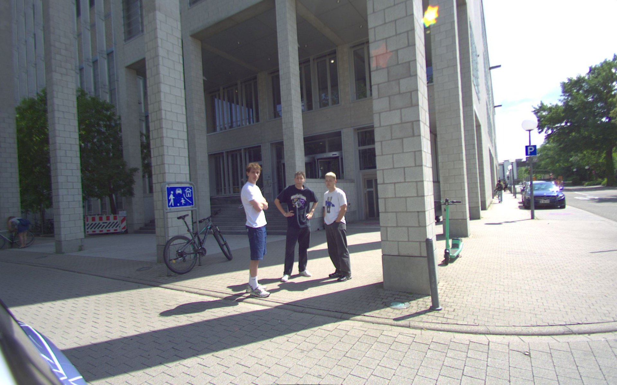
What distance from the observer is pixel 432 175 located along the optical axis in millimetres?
4505

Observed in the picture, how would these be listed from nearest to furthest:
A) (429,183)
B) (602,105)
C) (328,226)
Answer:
(429,183) → (328,226) → (602,105)

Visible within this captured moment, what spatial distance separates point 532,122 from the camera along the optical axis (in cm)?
5289

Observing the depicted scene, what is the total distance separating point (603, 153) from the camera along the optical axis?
176ft

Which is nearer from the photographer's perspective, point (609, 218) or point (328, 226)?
point (328, 226)

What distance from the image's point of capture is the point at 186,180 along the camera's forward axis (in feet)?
24.9

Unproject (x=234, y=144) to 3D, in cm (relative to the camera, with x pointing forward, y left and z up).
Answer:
(2068, 447, 295)

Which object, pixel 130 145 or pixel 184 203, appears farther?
pixel 130 145

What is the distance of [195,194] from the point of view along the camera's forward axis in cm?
675

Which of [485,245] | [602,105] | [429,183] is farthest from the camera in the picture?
[602,105]

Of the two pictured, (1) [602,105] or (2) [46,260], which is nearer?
(2) [46,260]

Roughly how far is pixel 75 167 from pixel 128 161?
7508 mm

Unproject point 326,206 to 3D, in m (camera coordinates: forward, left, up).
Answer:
(5.52, -0.40, -0.25)

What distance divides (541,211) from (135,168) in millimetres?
20923

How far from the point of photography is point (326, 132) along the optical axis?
1718 centimetres

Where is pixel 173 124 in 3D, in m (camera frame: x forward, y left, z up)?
(7.37, 3.01, 1.50)

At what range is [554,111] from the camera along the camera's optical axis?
47.6 m

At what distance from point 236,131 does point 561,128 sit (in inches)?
2330

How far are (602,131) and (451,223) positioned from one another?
54.7 metres

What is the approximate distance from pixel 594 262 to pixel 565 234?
12.0 feet

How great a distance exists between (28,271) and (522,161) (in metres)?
74.4

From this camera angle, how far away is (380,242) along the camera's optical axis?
8376mm

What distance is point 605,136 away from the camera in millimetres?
44145
